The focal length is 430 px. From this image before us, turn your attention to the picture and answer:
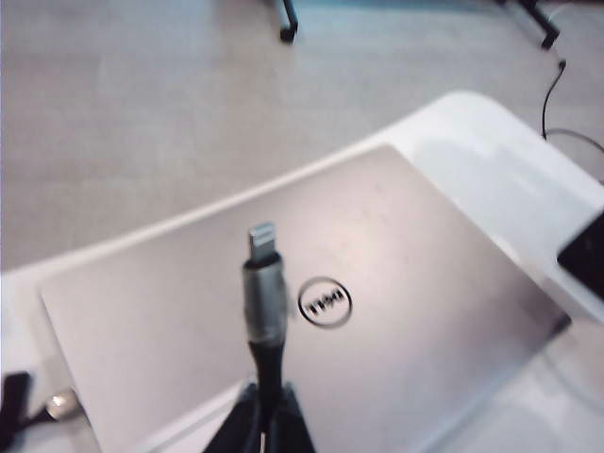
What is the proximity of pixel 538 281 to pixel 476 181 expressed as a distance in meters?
0.12

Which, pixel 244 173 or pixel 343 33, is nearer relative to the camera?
pixel 244 173

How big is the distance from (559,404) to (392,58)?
5.643ft

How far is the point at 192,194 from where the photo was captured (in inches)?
48.32

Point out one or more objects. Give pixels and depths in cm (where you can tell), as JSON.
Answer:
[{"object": "charging cable", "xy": [267, 320]}, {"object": "counter", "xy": [490, 161], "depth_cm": 46.3}]

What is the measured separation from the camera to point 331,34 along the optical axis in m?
1.85

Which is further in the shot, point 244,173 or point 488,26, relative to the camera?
point 488,26

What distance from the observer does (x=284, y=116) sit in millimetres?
1489

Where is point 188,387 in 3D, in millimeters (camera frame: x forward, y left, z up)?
(264, 75, -98)

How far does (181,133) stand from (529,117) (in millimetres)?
1325

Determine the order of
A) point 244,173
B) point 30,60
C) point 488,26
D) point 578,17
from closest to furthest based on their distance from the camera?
point 244,173
point 30,60
point 488,26
point 578,17

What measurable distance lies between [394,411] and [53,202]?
115.5 cm

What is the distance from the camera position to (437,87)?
173.2cm

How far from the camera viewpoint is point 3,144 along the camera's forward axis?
4.062 ft

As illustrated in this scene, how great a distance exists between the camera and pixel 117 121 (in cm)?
136.0

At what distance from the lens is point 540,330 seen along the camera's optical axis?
324 millimetres

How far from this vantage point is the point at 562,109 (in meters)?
1.77

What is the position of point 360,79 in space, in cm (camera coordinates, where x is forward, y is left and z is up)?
(168.8, -20.0, 58.2)
